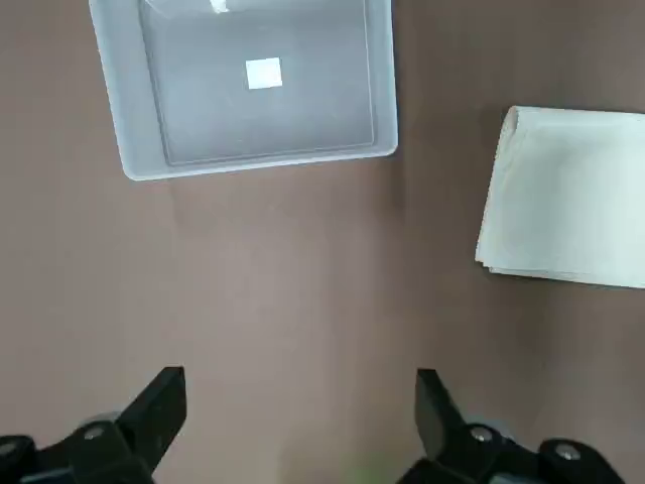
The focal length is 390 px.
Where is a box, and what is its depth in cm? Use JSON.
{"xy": [253, 162], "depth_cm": 48.3}
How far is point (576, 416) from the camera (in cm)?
62.9
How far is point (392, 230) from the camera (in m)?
0.570
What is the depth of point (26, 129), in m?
0.544
